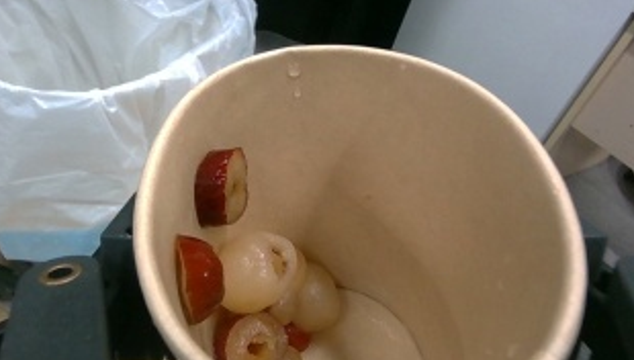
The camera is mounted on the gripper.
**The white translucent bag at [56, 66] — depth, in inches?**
15.2 inches

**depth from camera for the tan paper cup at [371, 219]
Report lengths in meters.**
0.143 meters

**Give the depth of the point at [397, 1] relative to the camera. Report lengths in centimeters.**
148.6 centimeters

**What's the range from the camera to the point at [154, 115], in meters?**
0.260 meters

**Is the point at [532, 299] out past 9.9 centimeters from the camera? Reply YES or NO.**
NO

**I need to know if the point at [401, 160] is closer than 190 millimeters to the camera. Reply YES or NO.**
YES

